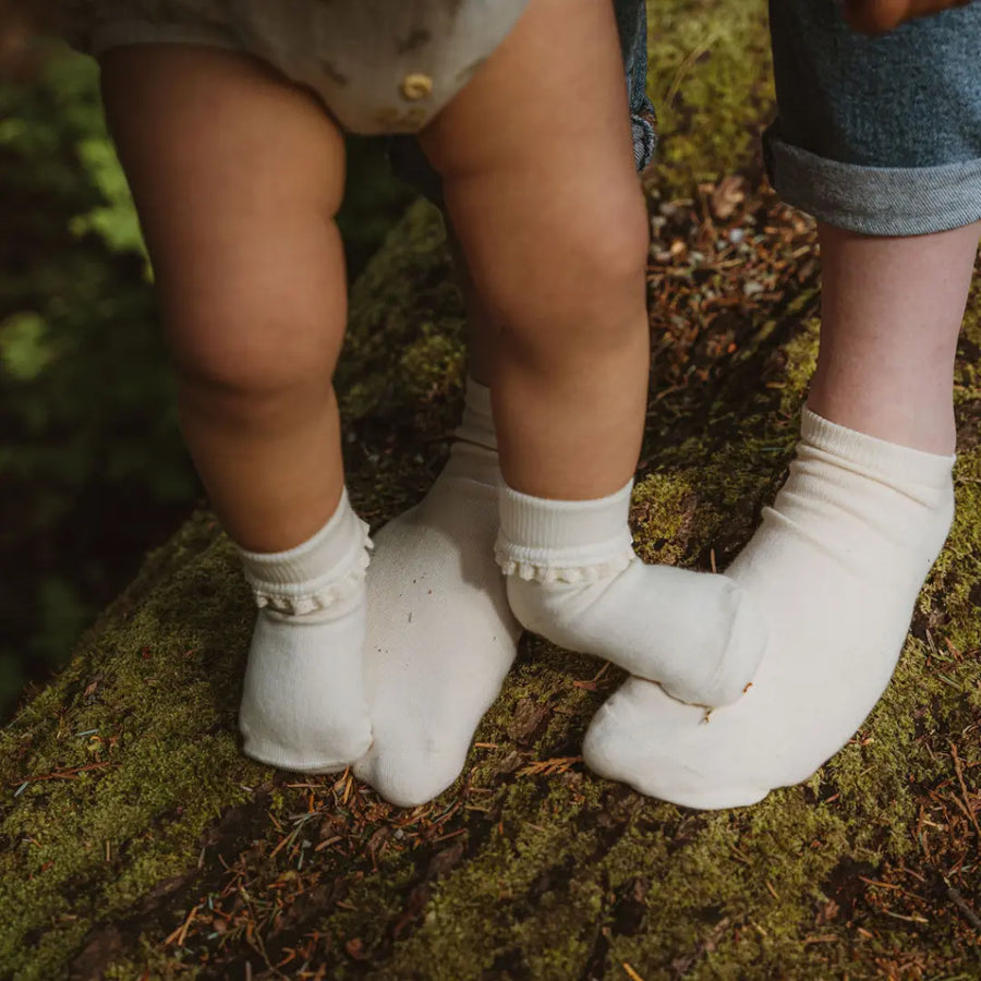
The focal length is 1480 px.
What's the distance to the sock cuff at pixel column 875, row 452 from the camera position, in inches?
29.1
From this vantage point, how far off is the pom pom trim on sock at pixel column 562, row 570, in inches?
27.3
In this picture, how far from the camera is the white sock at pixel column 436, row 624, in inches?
30.3
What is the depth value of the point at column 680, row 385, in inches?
39.0
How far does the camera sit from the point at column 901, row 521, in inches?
29.3
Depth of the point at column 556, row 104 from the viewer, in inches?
23.4
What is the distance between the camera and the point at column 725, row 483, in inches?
33.8
